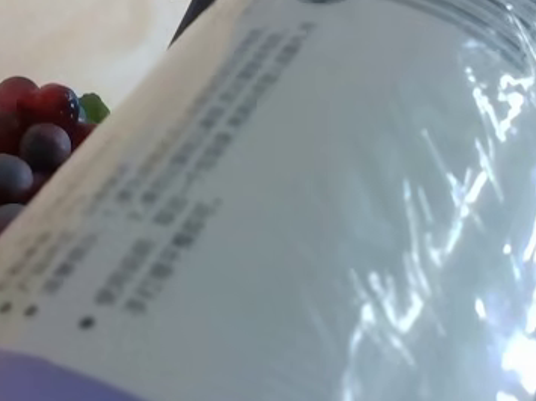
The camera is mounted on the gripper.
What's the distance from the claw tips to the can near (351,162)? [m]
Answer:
about 0.04 m
